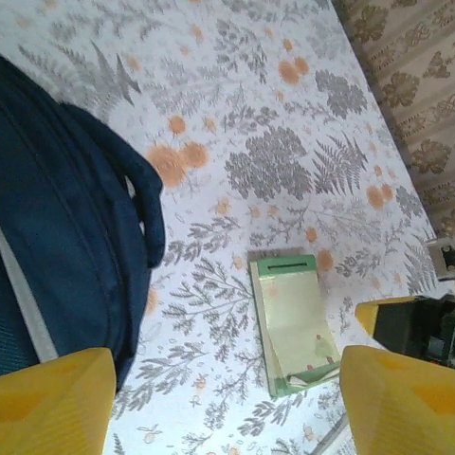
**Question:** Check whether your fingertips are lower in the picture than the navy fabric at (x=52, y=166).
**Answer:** Yes.

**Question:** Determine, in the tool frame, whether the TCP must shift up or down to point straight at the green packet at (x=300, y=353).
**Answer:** Down.

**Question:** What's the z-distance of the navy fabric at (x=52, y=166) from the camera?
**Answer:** Approximately 23.5 centimetres.

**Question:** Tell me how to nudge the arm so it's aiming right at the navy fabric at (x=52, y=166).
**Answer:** Left by 11.0 centimetres, up by 0.5 centimetres.

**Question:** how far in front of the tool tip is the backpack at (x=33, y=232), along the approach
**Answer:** Approximately 12.7 centimetres.

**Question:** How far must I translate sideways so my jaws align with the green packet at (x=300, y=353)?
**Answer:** Right by 8.3 centimetres.

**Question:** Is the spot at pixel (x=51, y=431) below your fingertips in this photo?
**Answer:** Yes.

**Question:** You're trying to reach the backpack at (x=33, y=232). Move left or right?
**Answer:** Left.

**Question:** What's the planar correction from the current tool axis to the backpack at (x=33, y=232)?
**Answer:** Left by 11.5 centimetres, down by 2.7 centimetres.

